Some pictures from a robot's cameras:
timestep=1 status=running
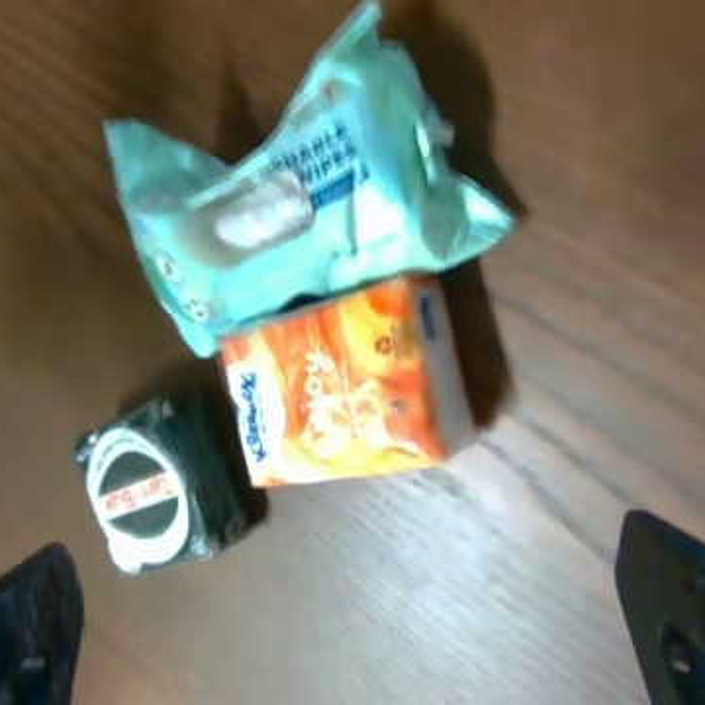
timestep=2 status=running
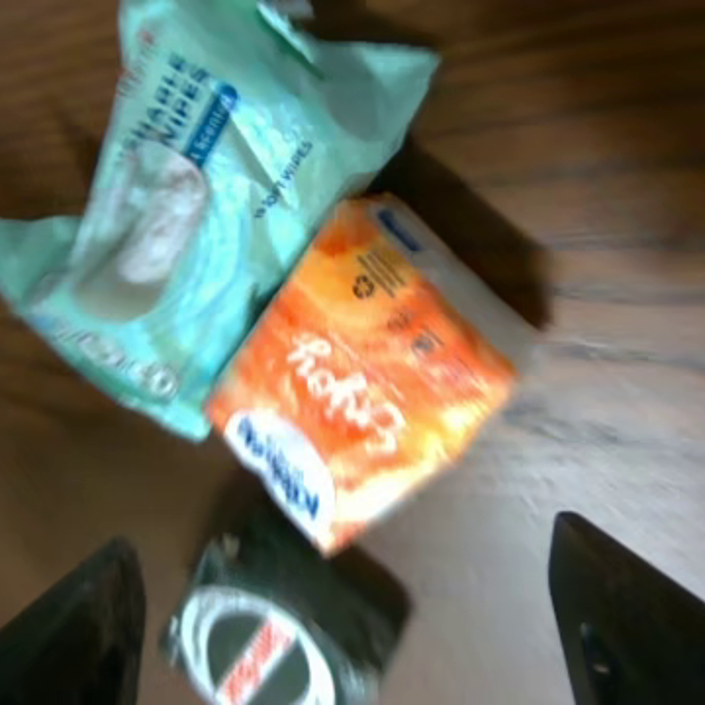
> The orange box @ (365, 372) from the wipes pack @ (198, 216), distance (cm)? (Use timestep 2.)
About 5.1 centimeters.
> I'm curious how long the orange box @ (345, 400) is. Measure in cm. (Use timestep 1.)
About 7.4 centimeters.
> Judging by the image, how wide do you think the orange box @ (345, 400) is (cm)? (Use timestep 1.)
About 5.3 centimeters.
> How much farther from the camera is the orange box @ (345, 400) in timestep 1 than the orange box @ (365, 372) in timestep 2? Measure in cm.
5.1 centimeters.
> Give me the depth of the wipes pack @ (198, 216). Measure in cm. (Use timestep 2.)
About 14.1 centimeters.
